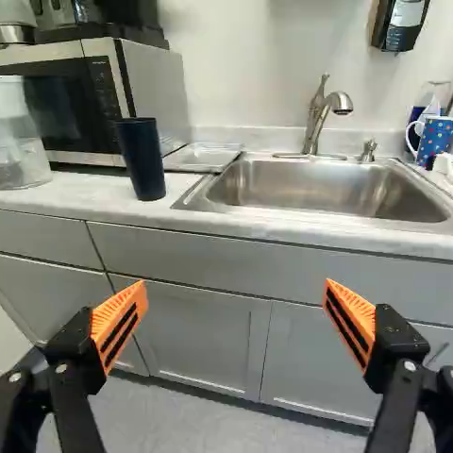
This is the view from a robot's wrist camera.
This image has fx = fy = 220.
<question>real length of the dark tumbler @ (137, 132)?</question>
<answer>Roughly 0.171 m</answer>
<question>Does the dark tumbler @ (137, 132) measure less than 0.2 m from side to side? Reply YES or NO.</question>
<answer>YES</answer>
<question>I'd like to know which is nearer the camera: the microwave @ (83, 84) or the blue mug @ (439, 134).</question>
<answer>The microwave</answer>
